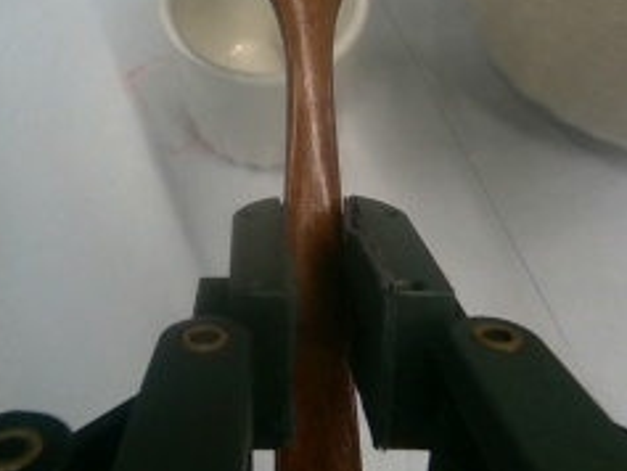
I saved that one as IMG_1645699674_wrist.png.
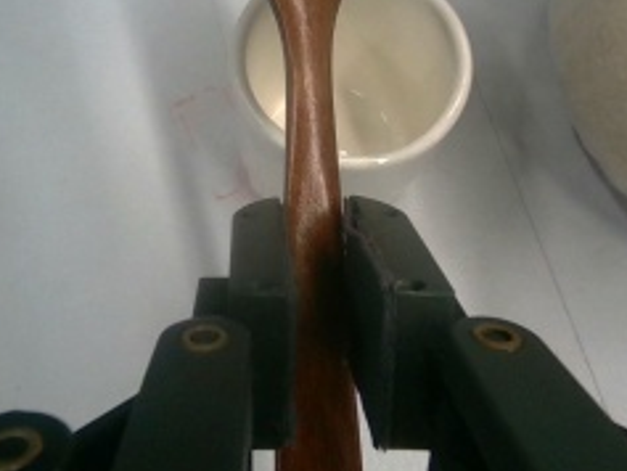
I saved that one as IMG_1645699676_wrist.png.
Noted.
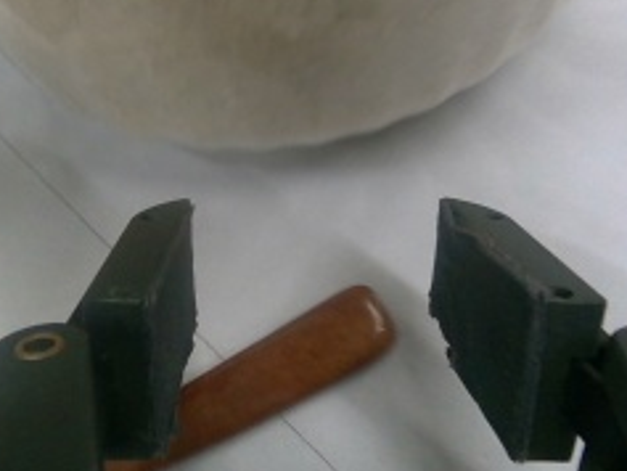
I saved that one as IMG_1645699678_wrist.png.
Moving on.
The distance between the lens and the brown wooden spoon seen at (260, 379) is 120 mm.
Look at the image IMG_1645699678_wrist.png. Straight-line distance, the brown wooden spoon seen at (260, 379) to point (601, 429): 67 mm.
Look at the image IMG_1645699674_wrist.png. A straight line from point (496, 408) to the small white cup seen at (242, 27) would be 190 mm long.
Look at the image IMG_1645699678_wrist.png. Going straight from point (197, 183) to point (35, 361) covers 88 mm.
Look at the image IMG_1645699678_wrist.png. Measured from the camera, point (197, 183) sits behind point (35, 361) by 84 mm.
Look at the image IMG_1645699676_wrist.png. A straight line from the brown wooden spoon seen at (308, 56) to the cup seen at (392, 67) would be 88 mm long.
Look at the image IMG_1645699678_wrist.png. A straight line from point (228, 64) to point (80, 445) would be 67 mm long.
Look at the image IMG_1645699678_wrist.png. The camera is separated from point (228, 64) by 98 mm.
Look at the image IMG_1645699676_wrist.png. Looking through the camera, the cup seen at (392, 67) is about 183 mm away.
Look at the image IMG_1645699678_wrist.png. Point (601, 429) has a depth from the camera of 71 mm.
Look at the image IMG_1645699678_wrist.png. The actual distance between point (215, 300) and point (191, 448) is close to 33 mm.
